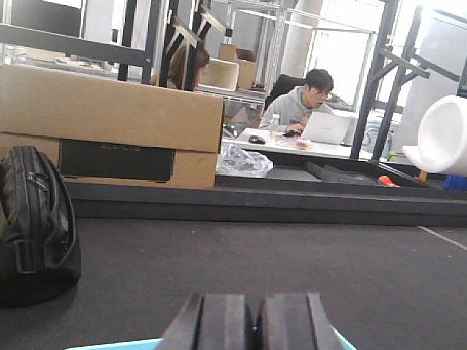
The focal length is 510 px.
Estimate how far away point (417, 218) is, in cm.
145.9
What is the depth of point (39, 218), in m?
0.712
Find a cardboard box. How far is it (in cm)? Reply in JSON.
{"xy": [109, 131], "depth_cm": 108.0}
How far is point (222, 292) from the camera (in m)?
0.828
